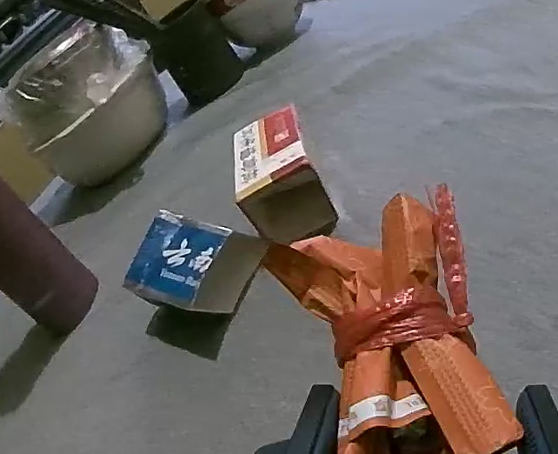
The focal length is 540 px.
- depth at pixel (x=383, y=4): 55.0 cm.
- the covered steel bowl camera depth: 50.8 cm.
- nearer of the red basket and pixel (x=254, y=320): No red basket in view.
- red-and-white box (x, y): (x=278, y=171)
